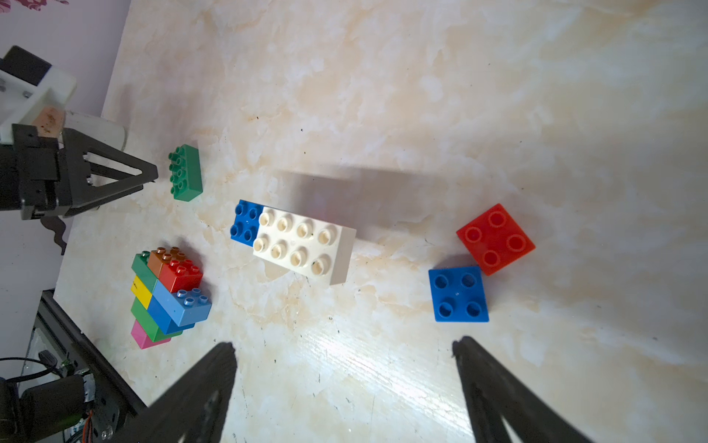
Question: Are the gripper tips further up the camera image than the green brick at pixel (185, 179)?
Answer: No.

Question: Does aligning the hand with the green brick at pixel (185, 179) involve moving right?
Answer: no

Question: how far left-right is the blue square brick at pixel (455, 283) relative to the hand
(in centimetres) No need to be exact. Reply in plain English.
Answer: To be in line with the blue square brick at pixel (455, 283), the fingertips should slide 7 centimetres right.

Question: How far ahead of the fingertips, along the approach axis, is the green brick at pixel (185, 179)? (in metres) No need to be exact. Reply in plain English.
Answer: The forward distance from the fingertips along the tool axis to the green brick at pixel (185, 179) is 0.25 metres.

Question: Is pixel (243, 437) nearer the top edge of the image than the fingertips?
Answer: No.

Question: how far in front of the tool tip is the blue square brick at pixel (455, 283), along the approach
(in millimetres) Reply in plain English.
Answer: Projected onto the approach axis, the distance from the fingertips to the blue square brick at pixel (455, 283) comes to 67 millimetres.

